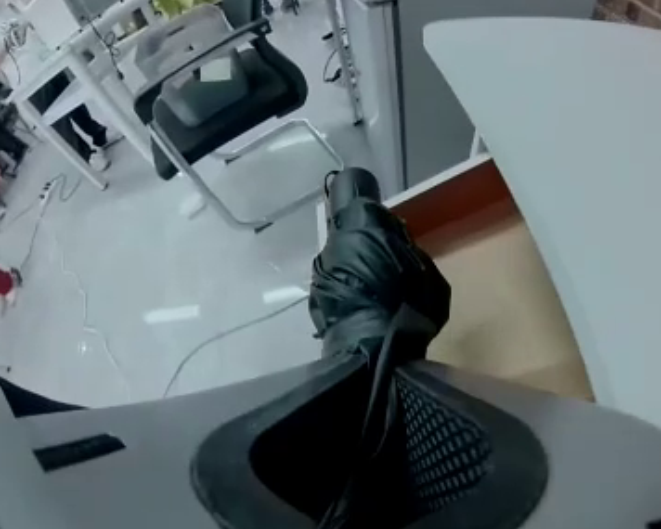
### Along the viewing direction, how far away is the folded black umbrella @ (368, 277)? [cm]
10.9 cm

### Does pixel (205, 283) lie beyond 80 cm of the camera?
yes

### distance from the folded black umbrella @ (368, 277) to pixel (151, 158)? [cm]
165.0 cm

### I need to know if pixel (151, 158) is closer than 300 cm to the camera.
yes

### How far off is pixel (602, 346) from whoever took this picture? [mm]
76 mm

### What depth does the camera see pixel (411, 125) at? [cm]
61.5 cm

